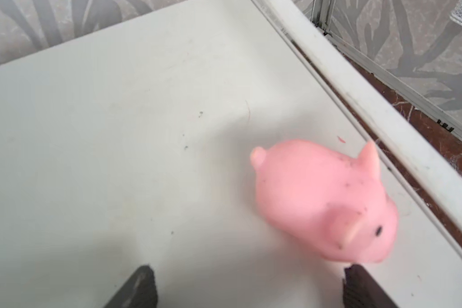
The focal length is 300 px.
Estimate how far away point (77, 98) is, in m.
0.144
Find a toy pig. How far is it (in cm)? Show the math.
Position in the image: (322, 198)
Endpoints: (256, 199), (392, 202)
Span in pixels = sqrt((392 - 256)^2 + (202 - 199)^2) = 136 px
Actual span: about 4.2 cm
Distance from the camera = focal length * actual span / span in pixels = 300 * 4.2 / 136 = 9.3 cm
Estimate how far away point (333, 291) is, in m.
0.098
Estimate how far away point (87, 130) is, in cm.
13.4
